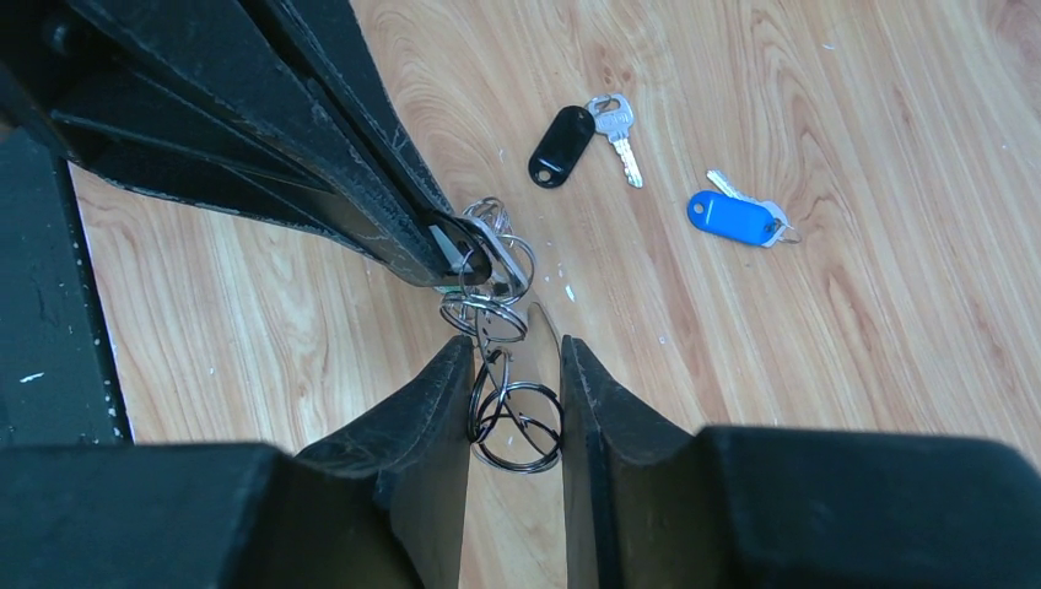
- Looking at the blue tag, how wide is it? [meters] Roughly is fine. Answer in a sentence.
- In reality, the blue tag is 0.02 m wide.
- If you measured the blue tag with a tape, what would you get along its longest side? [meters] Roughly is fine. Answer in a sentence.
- A ruler laid along the blue tag would read about 0.05 m.
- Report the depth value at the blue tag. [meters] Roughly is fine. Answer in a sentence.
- From where the picture was taken, the blue tag is about 0.28 m away.
